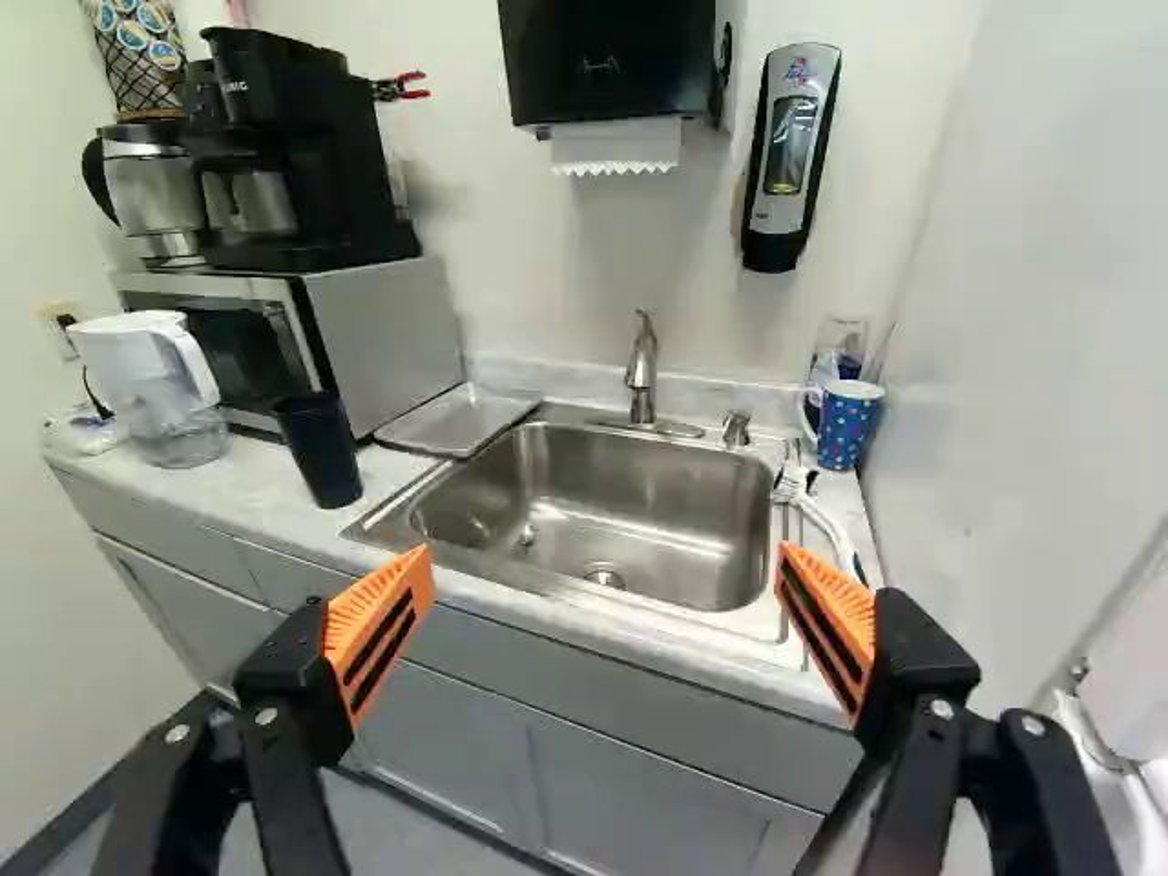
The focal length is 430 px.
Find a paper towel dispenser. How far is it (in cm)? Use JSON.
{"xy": [586, 59], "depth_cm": 55.4}
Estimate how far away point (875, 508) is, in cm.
62.2
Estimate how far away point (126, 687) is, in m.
1.017
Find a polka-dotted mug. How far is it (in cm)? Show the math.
Position in the image: (849, 402)
Edges: (818, 453), (847, 381)
Apparent size = √((847 - 818)² + (453 - 381)²) = 78 px
Physical size ≈ 12.7 cm
Depth = focal length × physical size / apparent size = 430 × 12.7 / 78 = 70.0 cm
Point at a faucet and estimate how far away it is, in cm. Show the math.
Position in the image: (643, 364)
Edges: (638, 424), (644, 309)
Apparent size = √((644 - 638)² + (424 - 309)²) = 115 px
Physical size ≈ 22.1 cm
Depth = focal length × physical size / apparent size = 430 × 22.1 / 115 = 82.6 cm
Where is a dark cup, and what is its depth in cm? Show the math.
Position in the image: (314, 424)
Edges: (302, 397), (348, 502)
Apparent size = √((348 - 302)² + (502 - 397)²) = 115 px
Physical size ≈ 17.0 cm
Depth = focal length × physical size / apparent size = 430 × 17.0 / 115 = 63.6 cm
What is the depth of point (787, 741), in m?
0.443
